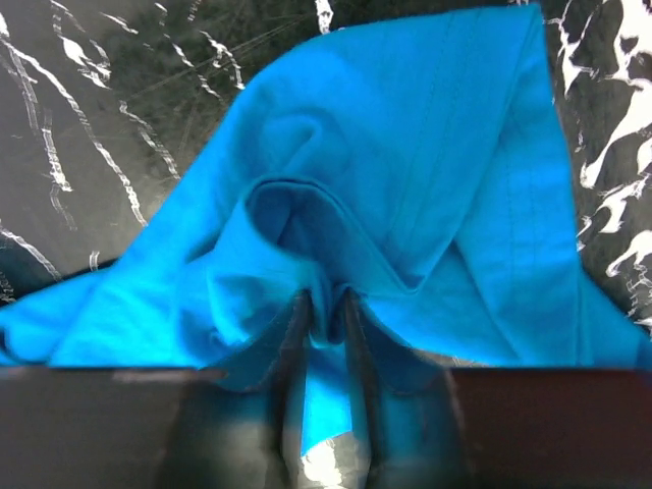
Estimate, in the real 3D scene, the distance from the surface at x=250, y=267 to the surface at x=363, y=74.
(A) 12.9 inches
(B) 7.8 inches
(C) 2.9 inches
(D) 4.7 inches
C
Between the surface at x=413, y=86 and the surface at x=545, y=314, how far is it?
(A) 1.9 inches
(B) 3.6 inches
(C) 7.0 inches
B
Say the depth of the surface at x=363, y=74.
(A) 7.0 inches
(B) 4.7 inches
B
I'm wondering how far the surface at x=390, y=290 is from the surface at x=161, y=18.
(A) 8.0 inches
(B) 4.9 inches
B
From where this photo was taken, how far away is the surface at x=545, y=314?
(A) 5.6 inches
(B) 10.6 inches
A
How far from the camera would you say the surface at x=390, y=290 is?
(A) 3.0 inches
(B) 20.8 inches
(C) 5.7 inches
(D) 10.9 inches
C
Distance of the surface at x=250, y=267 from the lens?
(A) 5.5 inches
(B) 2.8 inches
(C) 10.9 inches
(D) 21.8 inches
A
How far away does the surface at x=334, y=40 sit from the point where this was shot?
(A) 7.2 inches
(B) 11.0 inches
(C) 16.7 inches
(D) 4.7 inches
D
